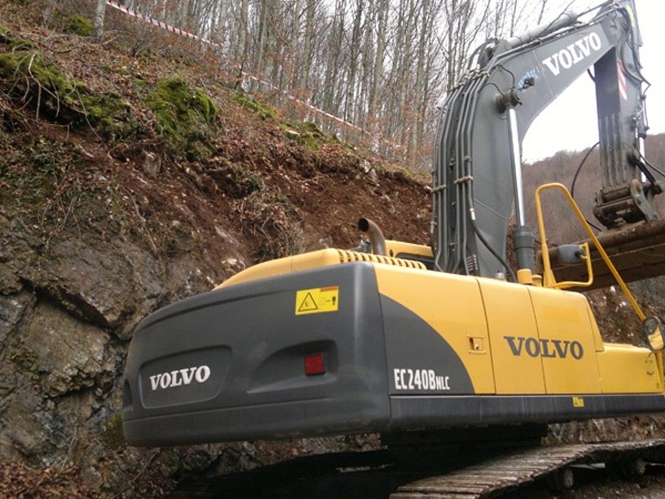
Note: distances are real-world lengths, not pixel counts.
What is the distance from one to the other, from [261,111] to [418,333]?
7906 millimetres

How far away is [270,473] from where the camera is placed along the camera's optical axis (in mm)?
5023

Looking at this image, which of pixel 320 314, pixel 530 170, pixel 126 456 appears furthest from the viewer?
pixel 530 170

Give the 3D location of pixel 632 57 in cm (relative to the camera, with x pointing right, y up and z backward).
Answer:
(271, 174, -711)

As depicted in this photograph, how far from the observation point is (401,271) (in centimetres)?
364

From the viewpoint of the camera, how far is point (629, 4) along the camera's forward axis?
7136 millimetres

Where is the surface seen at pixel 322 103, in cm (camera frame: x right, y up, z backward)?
(-26, 378, -2001)

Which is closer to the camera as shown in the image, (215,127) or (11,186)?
(11,186)

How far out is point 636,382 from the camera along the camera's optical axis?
16.3 feet

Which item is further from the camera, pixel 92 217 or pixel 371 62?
pixel 371 62

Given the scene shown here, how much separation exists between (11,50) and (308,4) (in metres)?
12.2

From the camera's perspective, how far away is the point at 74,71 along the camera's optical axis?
7553mm

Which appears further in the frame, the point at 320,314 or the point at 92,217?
the point at 92,217

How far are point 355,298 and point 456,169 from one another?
1.95 metres

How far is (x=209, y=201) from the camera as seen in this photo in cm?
724

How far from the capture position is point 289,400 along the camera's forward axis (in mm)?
3442

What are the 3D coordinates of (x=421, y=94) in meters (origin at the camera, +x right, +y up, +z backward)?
(2.46, 4.29, -21.51)

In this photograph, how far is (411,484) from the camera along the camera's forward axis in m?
3.79

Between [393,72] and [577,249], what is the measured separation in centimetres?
1732

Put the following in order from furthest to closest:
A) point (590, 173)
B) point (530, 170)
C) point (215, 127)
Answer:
1. point (530, 170)
2. point (590, 173)
3. point (215, 127)

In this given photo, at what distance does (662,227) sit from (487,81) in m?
1.82

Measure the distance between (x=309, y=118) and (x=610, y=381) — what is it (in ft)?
37.3

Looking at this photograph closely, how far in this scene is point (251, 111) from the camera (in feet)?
35.5
